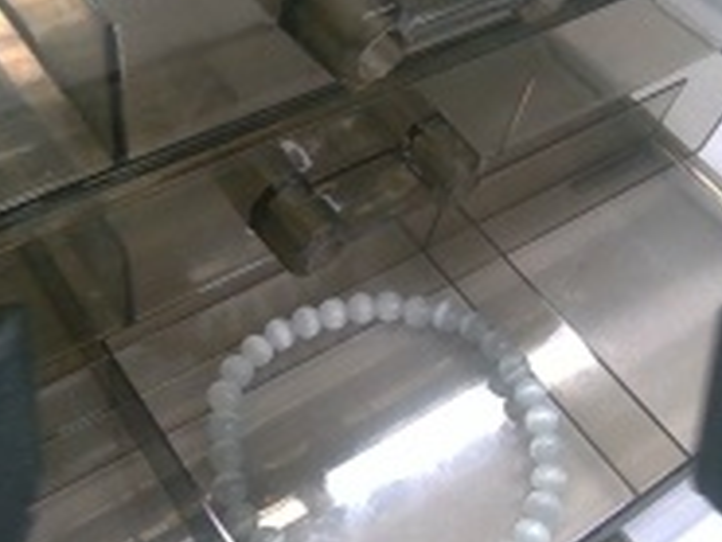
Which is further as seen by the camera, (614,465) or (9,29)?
(614,465)

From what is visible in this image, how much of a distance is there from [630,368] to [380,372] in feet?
0.168

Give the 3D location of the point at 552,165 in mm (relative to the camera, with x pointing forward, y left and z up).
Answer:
(193, -41, 23)

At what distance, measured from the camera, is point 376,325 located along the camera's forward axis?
0.553 feet

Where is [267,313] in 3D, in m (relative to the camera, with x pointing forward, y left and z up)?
(0.162, 0.018, -0.008)

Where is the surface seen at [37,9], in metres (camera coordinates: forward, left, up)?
(0.071, 0.028, 0.022)

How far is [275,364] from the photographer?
15.9 cm

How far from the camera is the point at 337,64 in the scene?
0.086 meters

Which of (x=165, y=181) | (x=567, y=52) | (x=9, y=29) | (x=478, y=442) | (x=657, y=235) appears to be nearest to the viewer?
(x=9, y=29)

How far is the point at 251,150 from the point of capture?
10.3 centimetres

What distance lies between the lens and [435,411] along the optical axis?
0.524 ft

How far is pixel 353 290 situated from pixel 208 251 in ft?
0.188

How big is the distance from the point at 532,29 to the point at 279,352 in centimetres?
7.3

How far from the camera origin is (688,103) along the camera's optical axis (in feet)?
0.664

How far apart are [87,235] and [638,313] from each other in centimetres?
12.6

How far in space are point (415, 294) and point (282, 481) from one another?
0.048 m

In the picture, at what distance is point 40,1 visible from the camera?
2.79 inches

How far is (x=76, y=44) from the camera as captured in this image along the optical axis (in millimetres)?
76

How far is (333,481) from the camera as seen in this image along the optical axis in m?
0.148

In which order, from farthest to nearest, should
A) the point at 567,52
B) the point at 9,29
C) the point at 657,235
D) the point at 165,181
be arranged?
1. the point at 657,235
2. the point at 567,52
3. the point at 165,181
4. the point at 9,29

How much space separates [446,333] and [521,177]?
4.0cm

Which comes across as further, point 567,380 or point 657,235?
point 657,235

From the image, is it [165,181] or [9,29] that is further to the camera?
[165,181]
